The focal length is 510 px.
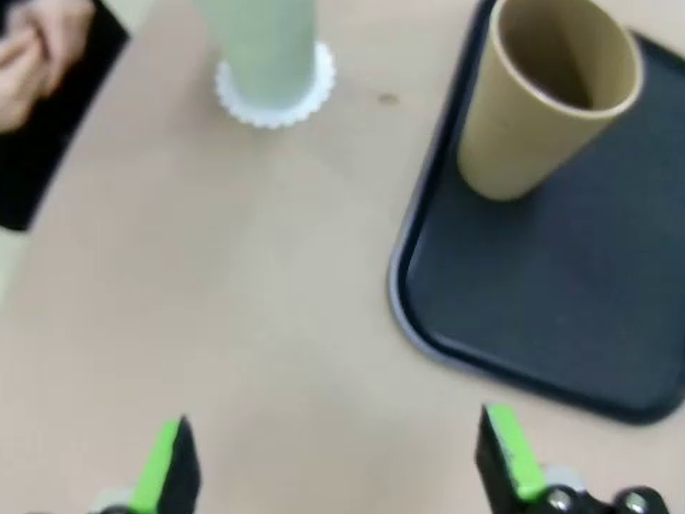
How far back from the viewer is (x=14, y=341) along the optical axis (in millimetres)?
363

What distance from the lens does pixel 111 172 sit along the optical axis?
0.39 metres

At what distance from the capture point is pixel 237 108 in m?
0.40

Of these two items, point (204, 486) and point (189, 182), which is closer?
point (204, 486)

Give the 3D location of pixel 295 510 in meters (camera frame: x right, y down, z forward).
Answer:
(-0.030, 0.178, 0.335)

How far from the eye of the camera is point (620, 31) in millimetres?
243

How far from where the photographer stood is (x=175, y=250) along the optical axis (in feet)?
1.24

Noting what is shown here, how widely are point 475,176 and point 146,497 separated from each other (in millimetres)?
318

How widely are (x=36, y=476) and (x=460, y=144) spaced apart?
42.8 centimetres

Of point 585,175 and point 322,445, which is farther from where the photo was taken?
point 585,175

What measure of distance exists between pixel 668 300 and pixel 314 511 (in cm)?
31.8

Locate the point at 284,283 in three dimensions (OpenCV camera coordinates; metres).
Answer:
(-0.042, 0.019, 0.371)

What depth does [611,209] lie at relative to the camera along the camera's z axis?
1.244 ft

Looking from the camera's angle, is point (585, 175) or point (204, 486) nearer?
point (204, 486)

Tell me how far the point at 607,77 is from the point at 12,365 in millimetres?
480

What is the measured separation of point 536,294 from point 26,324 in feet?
1.31

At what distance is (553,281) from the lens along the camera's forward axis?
366 millimetres

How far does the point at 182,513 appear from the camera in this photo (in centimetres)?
10.6

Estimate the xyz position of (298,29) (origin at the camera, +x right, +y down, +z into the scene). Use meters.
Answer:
(-0.026, -0.144, 0.307)

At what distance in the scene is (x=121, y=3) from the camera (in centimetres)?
139.8

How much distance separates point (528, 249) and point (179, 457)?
318 millimetres
